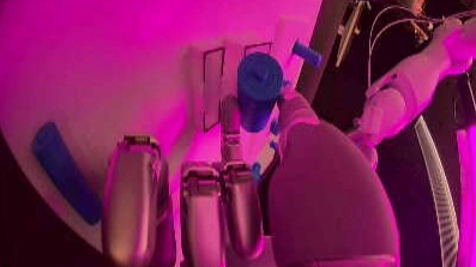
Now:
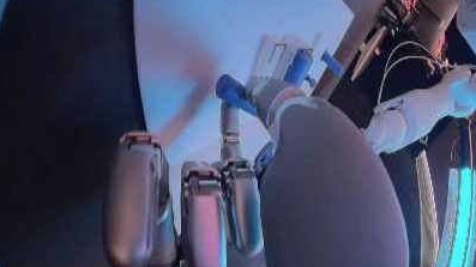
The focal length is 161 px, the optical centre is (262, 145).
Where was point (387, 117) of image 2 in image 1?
[382, 98]
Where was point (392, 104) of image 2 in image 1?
[385, 82]
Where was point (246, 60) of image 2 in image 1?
[173, 91]
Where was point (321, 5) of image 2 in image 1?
out of view
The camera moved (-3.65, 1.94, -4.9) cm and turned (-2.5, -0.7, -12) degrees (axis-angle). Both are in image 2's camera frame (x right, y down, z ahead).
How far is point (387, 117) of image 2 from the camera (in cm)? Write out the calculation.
Match in image 1: (382, 98)
Lens distortion: too large to triangulate
Estimated depth ≈ 34.5 cm
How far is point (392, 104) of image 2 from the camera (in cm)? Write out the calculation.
Match in image 1: (385, 82)
Lens distortion: too large to triangulate
Estimated depth ≈ 35.8 cm
